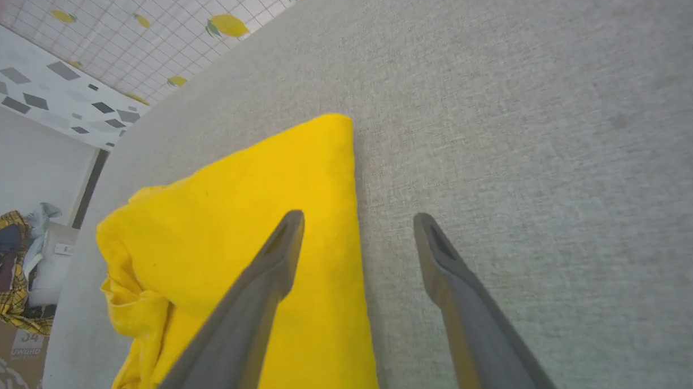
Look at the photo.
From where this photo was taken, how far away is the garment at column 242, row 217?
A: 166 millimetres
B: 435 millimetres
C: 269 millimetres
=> A
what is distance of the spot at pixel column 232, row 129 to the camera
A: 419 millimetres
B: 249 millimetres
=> B
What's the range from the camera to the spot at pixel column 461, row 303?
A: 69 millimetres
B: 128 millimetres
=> A
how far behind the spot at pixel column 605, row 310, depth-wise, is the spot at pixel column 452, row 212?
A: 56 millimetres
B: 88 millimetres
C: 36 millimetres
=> C
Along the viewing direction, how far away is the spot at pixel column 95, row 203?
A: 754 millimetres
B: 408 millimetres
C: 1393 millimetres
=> B
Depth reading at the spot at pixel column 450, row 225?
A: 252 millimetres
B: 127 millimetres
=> B
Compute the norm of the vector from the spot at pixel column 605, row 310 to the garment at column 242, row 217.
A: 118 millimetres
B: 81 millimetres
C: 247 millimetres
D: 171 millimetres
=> D
